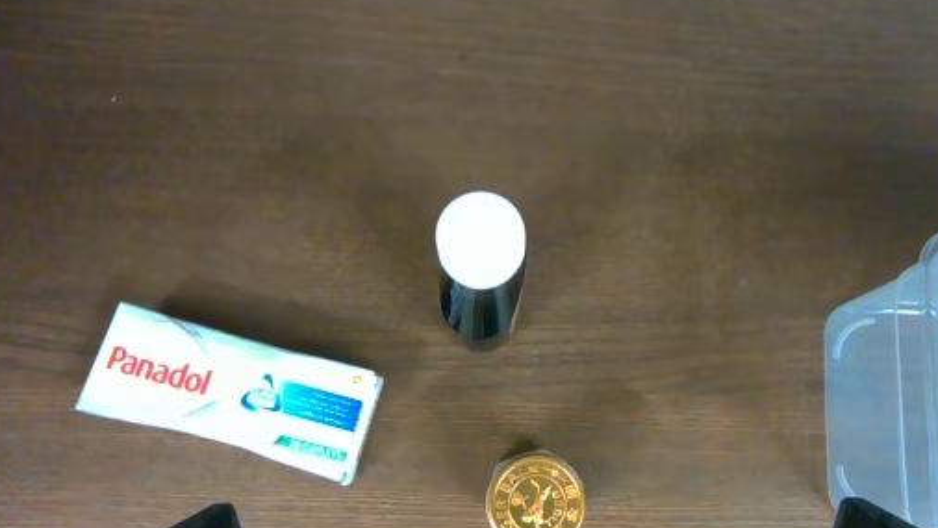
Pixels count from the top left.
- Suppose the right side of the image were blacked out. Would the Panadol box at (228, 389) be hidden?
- no
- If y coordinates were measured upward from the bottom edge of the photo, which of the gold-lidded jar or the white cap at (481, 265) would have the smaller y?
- the gold-lidded jar
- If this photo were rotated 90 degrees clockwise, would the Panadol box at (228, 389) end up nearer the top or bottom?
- top
